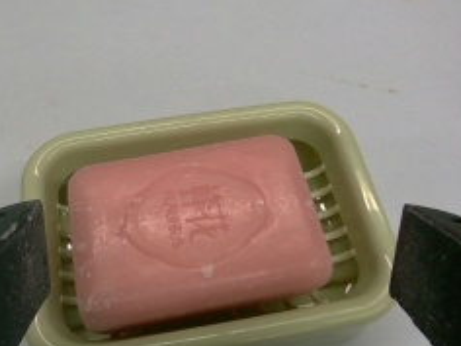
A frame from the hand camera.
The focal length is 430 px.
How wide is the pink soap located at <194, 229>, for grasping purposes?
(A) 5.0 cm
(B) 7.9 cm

(A) 5.0 cm

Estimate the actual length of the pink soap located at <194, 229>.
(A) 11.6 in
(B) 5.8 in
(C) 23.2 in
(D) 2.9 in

(D) 2.9 in

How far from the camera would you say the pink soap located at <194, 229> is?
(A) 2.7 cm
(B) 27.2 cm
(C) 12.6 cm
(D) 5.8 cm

(C) 12.6 cm

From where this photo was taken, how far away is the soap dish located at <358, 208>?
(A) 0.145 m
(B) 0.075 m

(A) 0.145 m

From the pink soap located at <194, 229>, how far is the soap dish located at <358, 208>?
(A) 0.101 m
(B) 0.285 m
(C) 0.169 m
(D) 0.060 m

(D) 0.060 m

